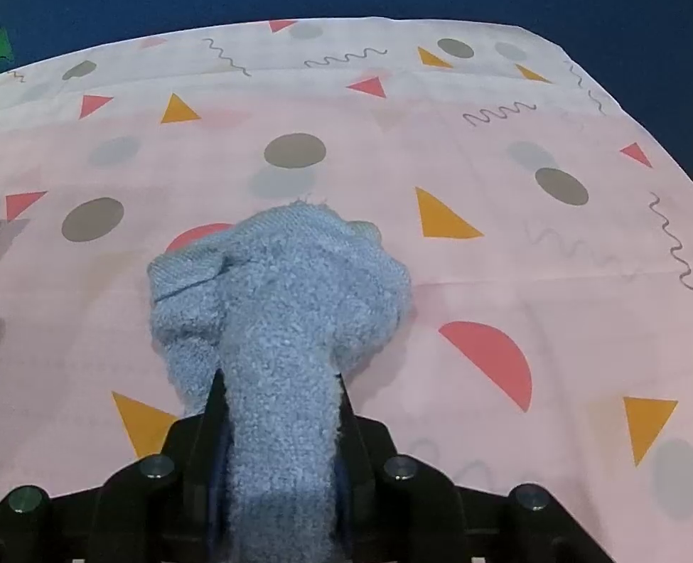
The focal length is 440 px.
i need the depth for the bunched blue towel at [282, 317]
1: 9.9 cm
2: 42.8 cm
3: 20.5 cm
4: 89.1 cm
Answer: 1: 9.9 cm
How much is the distance from the bunched blue towel at [282, 317] to the surface at [137, 252]?
1: 9.6 cm
2: 6.3 cm
Answer: 1: 9.6 cm
How far off is the surface at [113, 501] from the surface at [428, 55]?
1: 34.3 cm
2: 20.4 cm
Answer: 1: 34.3 cm
What is the direct line distance between the surface at [92, 475] and the surface at [625, 164]?
1: 31.8 cm
2: 61.0 cm
3: 16.6 cm
4: 117.2 cm
Answer: 1: 31.8 cm
The surface at [428, 55] or the surface at [625, 164], which one's closer?
1: the surface at [428, 55]
2: the surface at [625, 164]
Answer: 2: the surface at [625, 164]
Out of the surface at [137, 252] and the surface at [120, 399], which one is the farther away?
1: the surface at [137, 252]
2: the surface at [120, 399]
Answer: 1: the surface at [137, 252]
Give the range difference of the surface at [92, 475] relative to the surface at [113, 501].
1: 4.6 cm
2: 9.8 cm
Answer: 1: 4.6 cm
what is distance between the surface at [120, 399] and the surface at [370, 389]
1: 14.9 cm
2: 8.0 cm
Answer: 2: 8.0 cm
